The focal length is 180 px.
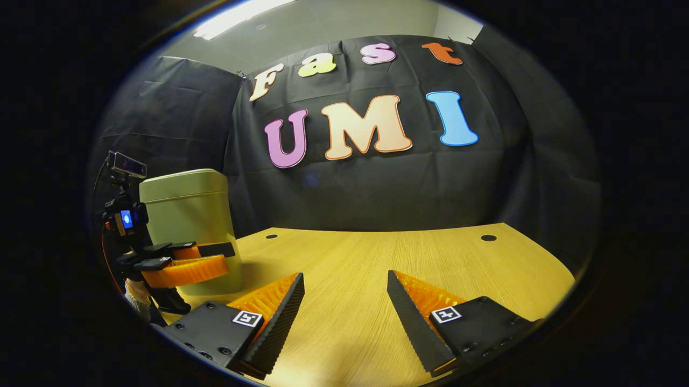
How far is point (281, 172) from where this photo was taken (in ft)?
2.703

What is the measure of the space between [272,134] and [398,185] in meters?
0.718

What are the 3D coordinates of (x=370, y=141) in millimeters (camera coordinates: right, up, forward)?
(105, 260, 634)

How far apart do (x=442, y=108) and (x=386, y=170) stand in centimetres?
38.3

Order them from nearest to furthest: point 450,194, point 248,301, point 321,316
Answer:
point 248,301 → point 321,316 → point 450,194

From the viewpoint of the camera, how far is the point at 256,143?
853 mm

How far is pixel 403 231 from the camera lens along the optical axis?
64.2 centimetres

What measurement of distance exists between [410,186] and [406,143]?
7.24 inches

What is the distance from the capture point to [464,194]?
0.529 metres

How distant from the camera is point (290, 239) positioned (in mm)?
678

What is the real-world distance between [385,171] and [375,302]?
20.39 inches

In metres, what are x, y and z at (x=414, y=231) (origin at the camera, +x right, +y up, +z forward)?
(0.282, -0.147, 0.630)

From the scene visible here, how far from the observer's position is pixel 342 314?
22.3 centimetres

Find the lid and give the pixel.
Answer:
(180,183)

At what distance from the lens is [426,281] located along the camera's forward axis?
285mm

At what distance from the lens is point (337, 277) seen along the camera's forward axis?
0.360 meters

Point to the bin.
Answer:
(190, 237)

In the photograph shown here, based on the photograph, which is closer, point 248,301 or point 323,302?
point 248,301

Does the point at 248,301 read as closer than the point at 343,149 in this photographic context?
Yes
